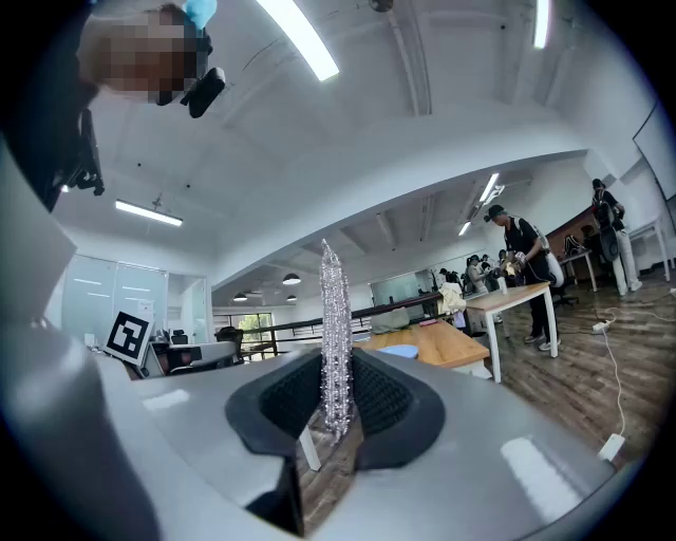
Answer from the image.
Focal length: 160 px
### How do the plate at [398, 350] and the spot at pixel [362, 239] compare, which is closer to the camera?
plate at [398, 350]

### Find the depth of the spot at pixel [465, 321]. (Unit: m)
1.22

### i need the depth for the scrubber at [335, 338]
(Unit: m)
0.10

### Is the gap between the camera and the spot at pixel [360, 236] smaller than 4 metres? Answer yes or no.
No

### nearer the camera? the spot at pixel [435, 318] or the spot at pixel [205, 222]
spot at pixel [435, 318]

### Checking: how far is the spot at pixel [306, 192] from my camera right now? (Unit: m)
2.36

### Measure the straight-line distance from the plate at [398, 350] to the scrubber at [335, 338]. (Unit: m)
0.78

